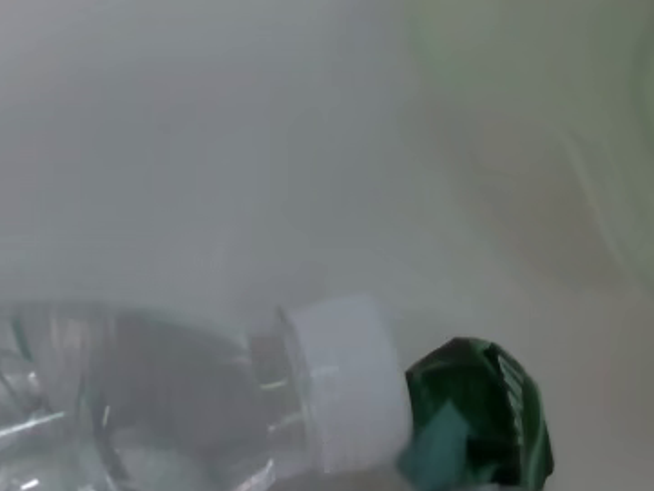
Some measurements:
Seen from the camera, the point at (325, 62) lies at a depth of 292 millimeters.
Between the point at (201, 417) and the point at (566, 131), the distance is 132 millimeters.
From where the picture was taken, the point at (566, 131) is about 278 millimeters away.
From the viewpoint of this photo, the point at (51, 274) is 257 millimeters away.
